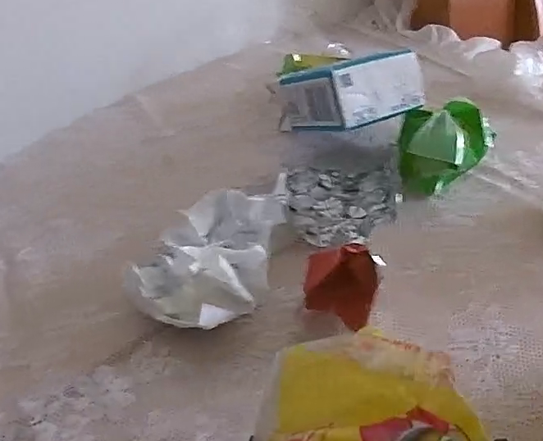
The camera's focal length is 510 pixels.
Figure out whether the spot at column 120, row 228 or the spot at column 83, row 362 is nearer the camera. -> the spot at column 83, row 362
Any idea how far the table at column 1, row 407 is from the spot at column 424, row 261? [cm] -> 25.1 centimeters
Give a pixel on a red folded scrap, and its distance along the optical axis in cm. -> column 341, row 288, 24.9 centimeters
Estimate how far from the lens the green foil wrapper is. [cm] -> 26.0 centimeters
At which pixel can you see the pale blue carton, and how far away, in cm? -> column 353, row 88, 29.8 centimeters
